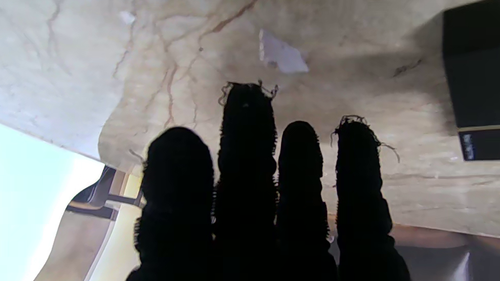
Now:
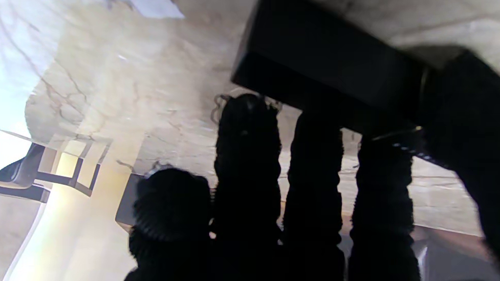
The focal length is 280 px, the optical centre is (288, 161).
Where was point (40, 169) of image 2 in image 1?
[111, 191]
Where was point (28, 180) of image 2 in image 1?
[101, 201]
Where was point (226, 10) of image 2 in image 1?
[338, 66]
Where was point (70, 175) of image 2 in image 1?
[135, 196]
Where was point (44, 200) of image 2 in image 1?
[113, 219]
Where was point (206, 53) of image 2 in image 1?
[313, 90]
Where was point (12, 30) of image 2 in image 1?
[175, 82]
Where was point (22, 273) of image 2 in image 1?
out of view
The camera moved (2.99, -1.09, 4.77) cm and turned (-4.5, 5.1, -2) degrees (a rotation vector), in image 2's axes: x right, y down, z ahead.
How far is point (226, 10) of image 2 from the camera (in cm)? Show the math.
Match in image 1: (338, 66)
Lens distortion: small
With the camera's turn undone = (338, 66) rotated by (4.5, -5.1, 2) degrees = (317, 44)
Parallax in x = 317 - 226 = 91 px
Pixels from centre = 317 - 288 = 29 px
Depth = (focal length · move right - pixels from centre · move ahead) / parallax = (280 · 2.99 - 29 · 4.77) / 91 = (837.2 - 138.33) / 91 = 698.87 / 91 = 7.7 cm
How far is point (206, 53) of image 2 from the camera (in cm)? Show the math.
Match in image 1: (313, 90)
Lens distortion: small
With the camera's turn undone = (313, 90) rotated by (4.5, -5.1, 2) degrees = (291, 67)
Parallax in x = 291 - 206 = 85 px
Pixels from centre = 291 - 288 = 3 px
Depth = (focal length · move right - pixels from centre · move ahead) / parallax = (280 · 2.99 - 3 · 4.77) / 85 = (837.2 - 14.31) / 85 = 822.89 / 85 = 9.7 cm
